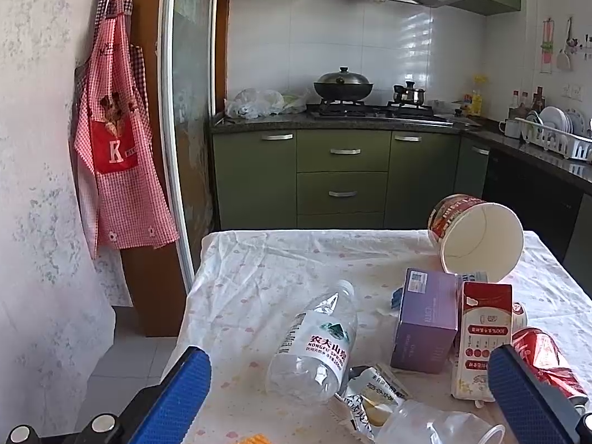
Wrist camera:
### If the robot grabbed at the view's centre and missed the red apron, which way should the next attempt move, left or right?
left

### Does the purple box near (429, 306) come before or after the image centre in a right-to-left scan?
before

### Moving the red apron away from the photo's centre by pulling: which side is the puller on, left or right?
left

